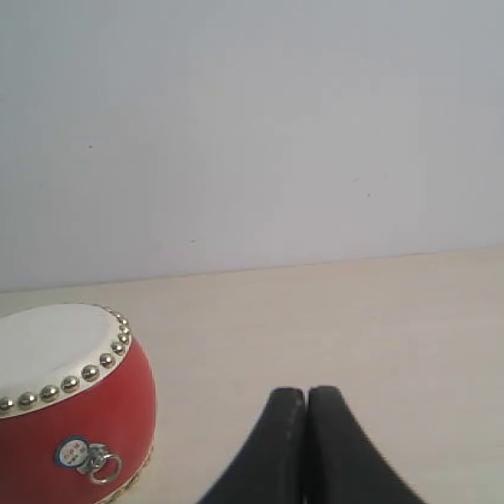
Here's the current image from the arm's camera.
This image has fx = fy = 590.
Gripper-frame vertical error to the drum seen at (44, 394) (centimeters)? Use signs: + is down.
11.4
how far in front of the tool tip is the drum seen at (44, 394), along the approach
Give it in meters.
0.194
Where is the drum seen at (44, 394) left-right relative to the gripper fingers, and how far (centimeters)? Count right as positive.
-14.5
